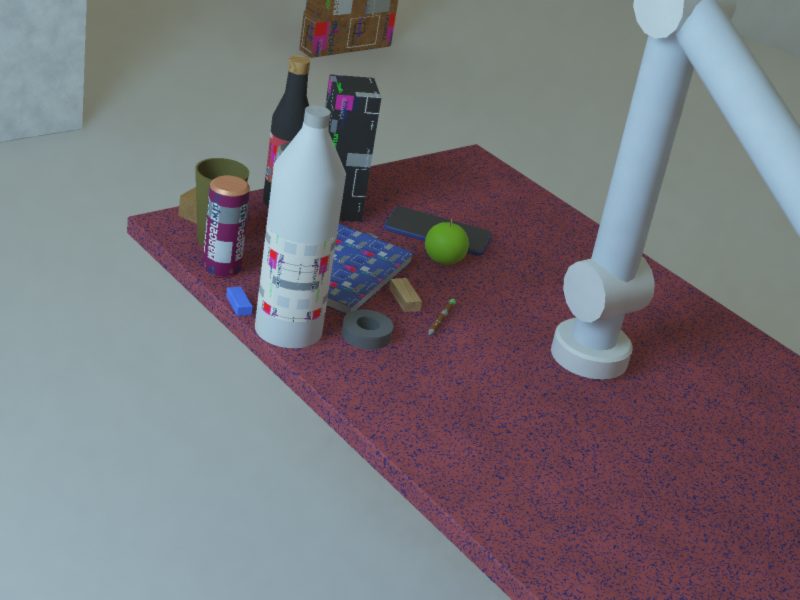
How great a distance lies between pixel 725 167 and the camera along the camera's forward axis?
4072mm

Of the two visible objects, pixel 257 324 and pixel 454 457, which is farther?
pixel 257 324

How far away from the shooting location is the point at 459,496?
1.522 meters

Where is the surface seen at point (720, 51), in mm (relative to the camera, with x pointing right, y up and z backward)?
(351, 272, -1478)

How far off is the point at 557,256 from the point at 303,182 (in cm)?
56.8

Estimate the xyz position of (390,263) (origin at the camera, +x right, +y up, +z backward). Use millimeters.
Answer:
(-13, 52, -1910)

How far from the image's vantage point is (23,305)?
2.877 m

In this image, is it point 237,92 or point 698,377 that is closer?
point 698,377

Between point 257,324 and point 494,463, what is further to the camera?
point 257,324

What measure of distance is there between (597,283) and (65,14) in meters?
2.149

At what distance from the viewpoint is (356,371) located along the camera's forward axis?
1.699 metres

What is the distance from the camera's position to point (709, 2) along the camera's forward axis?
151.1 centimetres

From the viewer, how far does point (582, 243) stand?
2085mm

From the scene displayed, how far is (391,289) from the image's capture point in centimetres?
187.4

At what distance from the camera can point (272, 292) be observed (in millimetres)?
1686

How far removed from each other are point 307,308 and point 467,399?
231 mm

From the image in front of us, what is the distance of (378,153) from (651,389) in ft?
6.939
